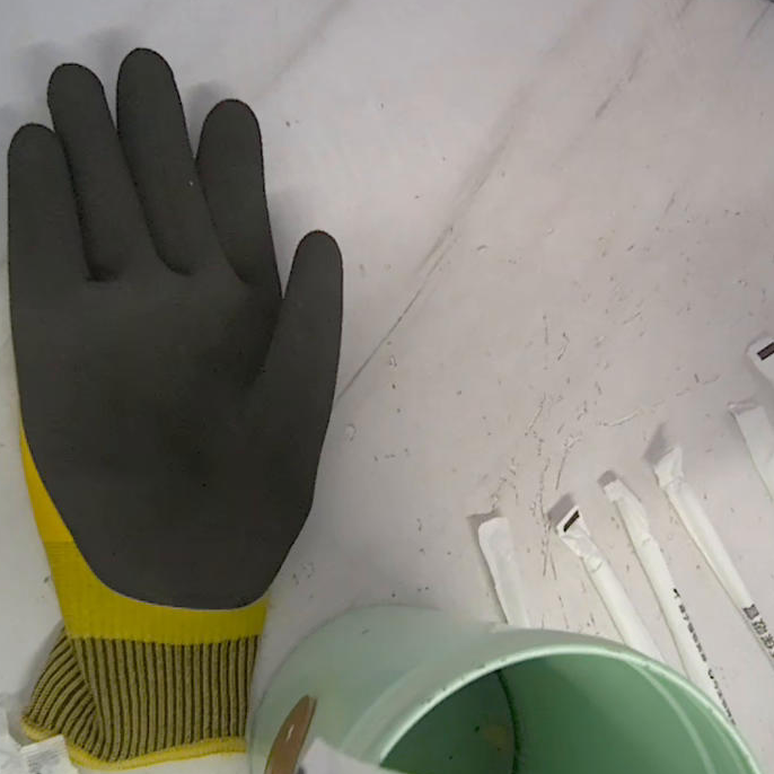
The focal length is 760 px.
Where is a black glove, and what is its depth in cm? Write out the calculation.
Position in the image: (176, 364)
Endpoints: (169, 69), (189, 755)
Apparent size = √((189 - 169)² + (755 - 69)²) = 686 px
Actual size ≈ 23.2 cm
Distance from the camera = focal length × actual size / apparent size = 760 × 23.2 / 686 = 25.7 cm
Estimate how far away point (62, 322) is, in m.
0.262
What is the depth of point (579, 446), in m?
0.337
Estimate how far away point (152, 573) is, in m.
0.263
